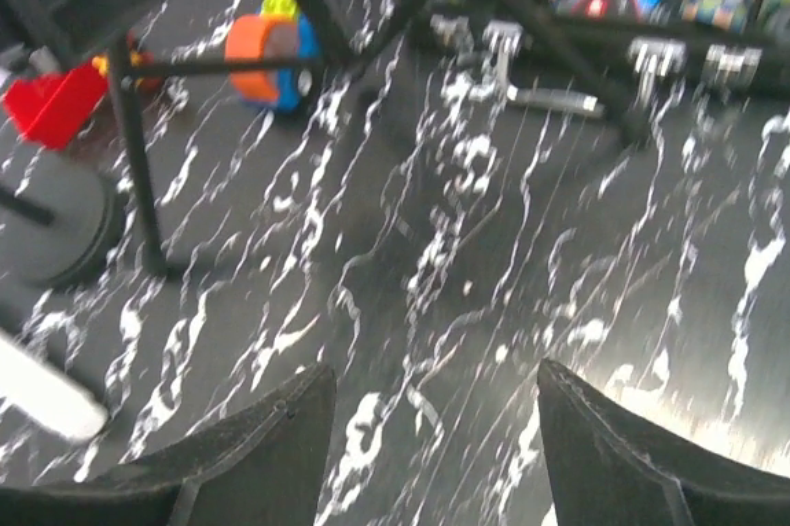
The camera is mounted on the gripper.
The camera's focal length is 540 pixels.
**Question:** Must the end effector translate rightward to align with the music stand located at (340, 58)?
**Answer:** no

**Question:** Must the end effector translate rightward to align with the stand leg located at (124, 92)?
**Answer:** no

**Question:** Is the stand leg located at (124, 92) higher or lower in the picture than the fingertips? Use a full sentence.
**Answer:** In the picture, the stand leg located at (124, 92) appears higher than the fingertips.

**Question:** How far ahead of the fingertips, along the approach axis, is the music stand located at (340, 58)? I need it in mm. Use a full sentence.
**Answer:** Along where the gripper points, the separation between its tips and the music stand located at (340, 58) is 297 mm.

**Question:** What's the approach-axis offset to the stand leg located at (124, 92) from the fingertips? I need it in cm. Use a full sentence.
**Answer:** Along where the gripper points, the separation between its tips and the stand leg located at (124, 92) is 21.0 cm.

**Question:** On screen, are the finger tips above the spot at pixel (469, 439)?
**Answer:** Yes.

